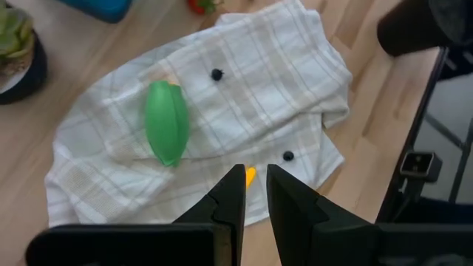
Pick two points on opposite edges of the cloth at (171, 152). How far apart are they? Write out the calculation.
Physical size ≈ 41.5 cm
Edges: (49, 212), (345, 67)
Size in the image = √((345 - 49)² + (212 - 67)²) = 330 px
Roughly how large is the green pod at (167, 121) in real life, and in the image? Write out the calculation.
Physical size ≈ 8.8 cm
Edges: (167, 81), (167, 165)
Size in the image = 165 - 81 = 84 px
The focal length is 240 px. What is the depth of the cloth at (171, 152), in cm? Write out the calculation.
Depth = focal length × physical size / size in the image = 240 × 41.5 / 330 = 30.2 cm
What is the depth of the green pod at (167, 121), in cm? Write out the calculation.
Depth = focal length × physical size / size in the image = 240 × 8.8 / 84 = 25.1 cm
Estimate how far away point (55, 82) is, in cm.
26.3
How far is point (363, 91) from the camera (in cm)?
41.2
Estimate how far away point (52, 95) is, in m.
0.261
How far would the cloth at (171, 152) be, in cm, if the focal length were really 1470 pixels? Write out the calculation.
Depth = focal length × physical size / size in the image = 1470 × 41.5 / 330 = 184.9 cm
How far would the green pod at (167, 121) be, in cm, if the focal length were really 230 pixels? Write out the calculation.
Depth = focal length × physical size / size in the image = 230 × 8.8 / 84 = 24.1 cm
